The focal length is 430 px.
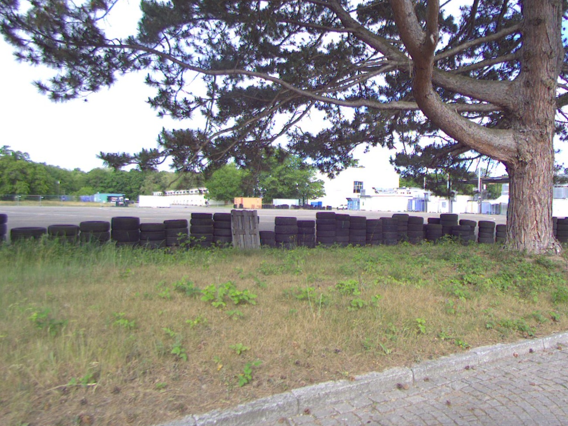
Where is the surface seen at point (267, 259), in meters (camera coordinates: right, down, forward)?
(-0.29, 0.80, 7.73)

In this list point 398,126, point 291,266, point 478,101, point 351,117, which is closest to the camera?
point 291,266

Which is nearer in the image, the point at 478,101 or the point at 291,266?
the point at 291,266

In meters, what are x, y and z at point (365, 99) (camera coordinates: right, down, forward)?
(1.81, -2.41, 9.26)

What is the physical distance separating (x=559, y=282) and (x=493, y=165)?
6.54m

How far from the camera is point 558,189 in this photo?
6392 cm

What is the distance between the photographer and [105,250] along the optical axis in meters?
8.97

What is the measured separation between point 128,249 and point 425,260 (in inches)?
242

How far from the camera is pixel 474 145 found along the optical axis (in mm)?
8959

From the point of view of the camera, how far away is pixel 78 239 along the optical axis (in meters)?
9.79

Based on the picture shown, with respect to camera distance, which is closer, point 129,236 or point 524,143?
point 524,143

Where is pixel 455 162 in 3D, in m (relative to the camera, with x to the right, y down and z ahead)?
(6.50, -1.85, 15.62)

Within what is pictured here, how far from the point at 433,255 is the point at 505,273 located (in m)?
2.10

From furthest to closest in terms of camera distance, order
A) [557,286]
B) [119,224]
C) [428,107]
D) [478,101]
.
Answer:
[119,224]
[478,101]
[428,107]
[557,286]

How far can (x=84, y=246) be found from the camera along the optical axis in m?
9.47

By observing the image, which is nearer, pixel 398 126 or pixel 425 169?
pixel 398 126

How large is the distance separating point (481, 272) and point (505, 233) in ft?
8.43

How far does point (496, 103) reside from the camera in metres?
9.27

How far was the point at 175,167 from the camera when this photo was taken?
31.0 feet

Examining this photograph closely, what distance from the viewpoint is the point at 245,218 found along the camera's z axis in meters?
12.1

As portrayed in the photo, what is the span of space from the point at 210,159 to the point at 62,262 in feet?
11.4

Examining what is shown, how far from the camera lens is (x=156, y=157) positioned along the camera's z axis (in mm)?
9171

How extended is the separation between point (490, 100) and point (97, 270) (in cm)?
863
